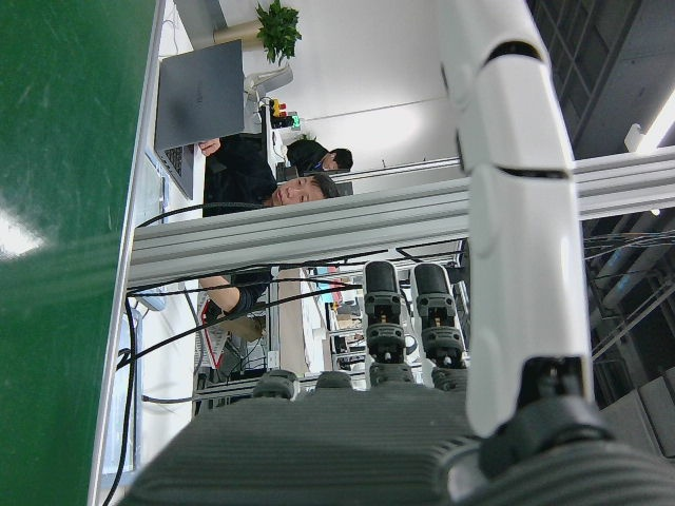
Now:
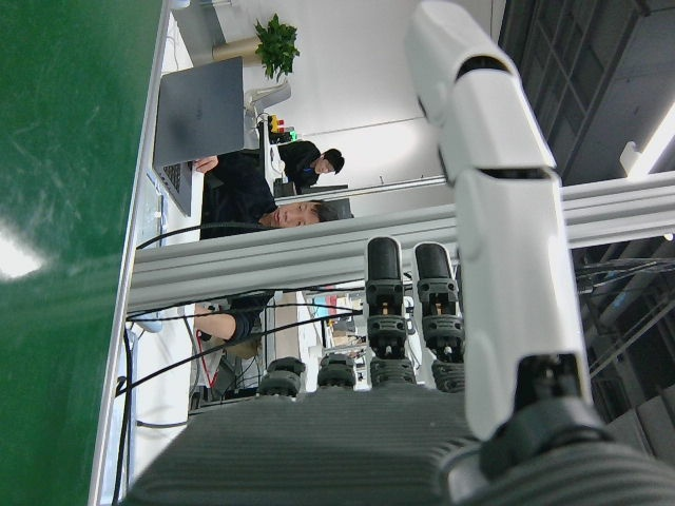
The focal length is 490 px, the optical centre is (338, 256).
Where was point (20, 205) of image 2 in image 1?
[21, 186]
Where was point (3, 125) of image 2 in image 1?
[4, 110]
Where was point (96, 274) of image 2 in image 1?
[96, 252]
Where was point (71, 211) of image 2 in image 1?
[70, 192]
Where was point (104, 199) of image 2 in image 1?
[103, 181]
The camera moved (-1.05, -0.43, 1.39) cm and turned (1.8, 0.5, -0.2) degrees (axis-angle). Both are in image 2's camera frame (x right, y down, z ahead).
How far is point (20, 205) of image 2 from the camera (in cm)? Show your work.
In image 1: (21, 186)
Lens distortion: small
With the camera's turn undone = (21, 186) rotated by (-1.8, -0.5, 0.2) degrees = (16, 200)
Disparity in y = 200 - 205 = -5 px, too small to triangulate
Depth by eye ≈ 23.0 cm
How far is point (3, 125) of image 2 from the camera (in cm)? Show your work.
In image 1: (4, 110)
Lens distortion: small
With the camera's turn undone = (4, 110) rotated by (-1.8, -0.5, 0.2) degrees = (1, 125)
Disparity in x = 1 - 3 = -2 px, too small to triangulate
Depth by eye ≈ 22.6 cm
